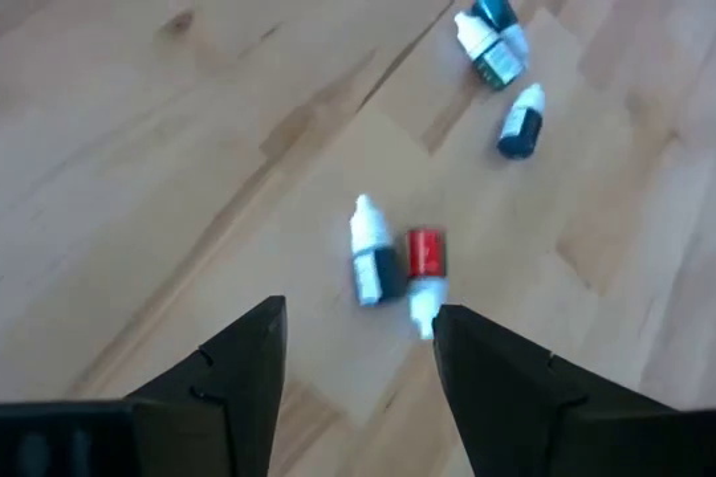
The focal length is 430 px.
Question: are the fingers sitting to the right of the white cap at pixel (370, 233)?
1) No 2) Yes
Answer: 1)

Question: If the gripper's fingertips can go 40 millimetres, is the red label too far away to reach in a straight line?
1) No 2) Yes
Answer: 2)

